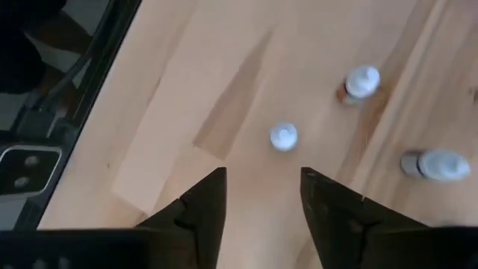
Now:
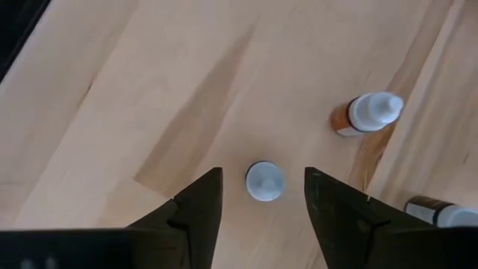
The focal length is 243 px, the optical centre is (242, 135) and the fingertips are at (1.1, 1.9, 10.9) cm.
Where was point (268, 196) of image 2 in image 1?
[287, 147]
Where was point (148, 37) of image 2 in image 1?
[197, 41]
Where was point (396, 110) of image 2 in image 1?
[374, 77]
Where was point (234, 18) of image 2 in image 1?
[257, 22]
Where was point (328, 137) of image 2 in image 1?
[335, 106]
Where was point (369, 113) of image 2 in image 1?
[357, 83]
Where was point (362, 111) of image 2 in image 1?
[353, 83]
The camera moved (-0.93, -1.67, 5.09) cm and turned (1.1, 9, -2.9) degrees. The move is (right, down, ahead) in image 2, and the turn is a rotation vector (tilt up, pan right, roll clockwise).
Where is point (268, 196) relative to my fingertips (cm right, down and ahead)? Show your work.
Same point in image 1: (287, 147)
Lens distortion: small
With the camera's turn undone = (287, 147) rotated by (-1.1, -9, 2.9) degrees = (248, 153)
Disparity in y = 153 - 196 = -43 px
Pixels from centre = 153 - 135 = 18 px
Depth = (focal length * move down - pixels from centre * move ahead) / disparity = (243 * (-1.67) - 18 * 5.09) / (-43) = (-405.81 - 91.62) / (-43) = -497.43 / (-43) = 11.6 cm
Right of the camera = (x - centre x) * depth / focal length = (268 - 242) * 11.6 / 243 = 1.2 cm
Down from the camera = (y - centre y) * depth / focal length = (196 - 135) * 11.6 / 243 = 2.9 cm
From the fingertips = (right, down, depth) - fingertips = (1.2, 2.9, 11.6) - (1.1, 1.9, 10.9) = (0.1, 1.0, 0.7) cm
Would the fingertips close on that exact spot? maybe
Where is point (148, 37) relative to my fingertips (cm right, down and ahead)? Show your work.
Same point in image 1: (197, 41)
Lens distortion: small
With the camera's turn undone = (197, 41) rotated by (-1.1, -9, 2.9) degrees = (161, 39)
Disparity in x = 161 - 148 = 13 px
Pixels from centre = 161 - 242 = -81 px
Depth = (focal length * move right - pixels from centre * move ahead) / disparity = (243 * (-0.93) - (-81) * 5.09) / 13 = (-225.99 - (-412.29)) / 13 = 186.3 / 13 = 14.3 cm
Right of the camera = (x - centre x) * depth / focal length = (148 - 242) * 14.3 / 243 = -5.5 cm
Down from the camera = (y - centre y) * depth / focal length = (37 - 135) * 14.3 / 243 = -5.8 cm
From the fingertips = (right, down, depth) - fingertips = (-5.5, -5.8, 14.3) - (1.1, 1.9, 10.9) = (-6.6, -7.7, 3.4) cm
Would the fingertips close on that exact spot? no
